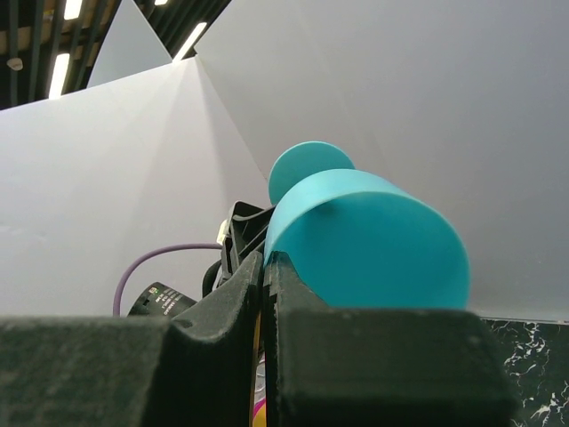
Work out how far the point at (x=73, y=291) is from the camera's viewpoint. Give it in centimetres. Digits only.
78.0
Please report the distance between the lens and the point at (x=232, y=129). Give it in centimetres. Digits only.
109.1
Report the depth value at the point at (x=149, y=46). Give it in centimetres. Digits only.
112.4
